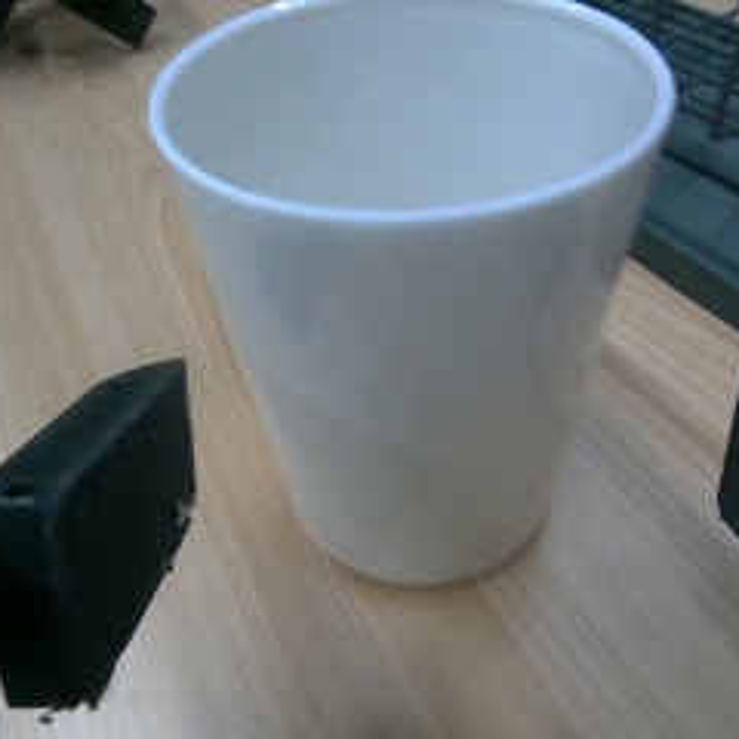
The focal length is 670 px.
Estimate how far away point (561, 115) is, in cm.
12.6
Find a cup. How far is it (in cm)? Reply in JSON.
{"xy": [411, 143], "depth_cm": 14.3}
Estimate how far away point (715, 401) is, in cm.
18.1
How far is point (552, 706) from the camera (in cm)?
13.2
